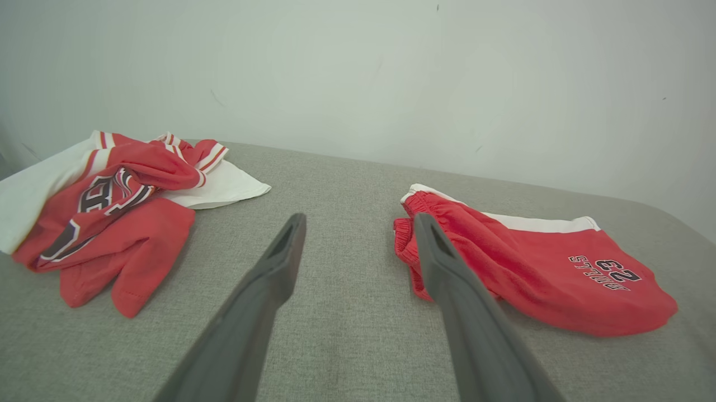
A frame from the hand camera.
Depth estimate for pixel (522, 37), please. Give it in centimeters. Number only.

49.4

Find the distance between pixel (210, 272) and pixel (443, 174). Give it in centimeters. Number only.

36.5

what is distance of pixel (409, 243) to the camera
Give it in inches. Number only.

9.2

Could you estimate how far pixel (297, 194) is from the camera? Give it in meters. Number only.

0.324

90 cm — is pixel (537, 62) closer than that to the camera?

Yes.

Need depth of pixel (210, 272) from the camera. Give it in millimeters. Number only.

220

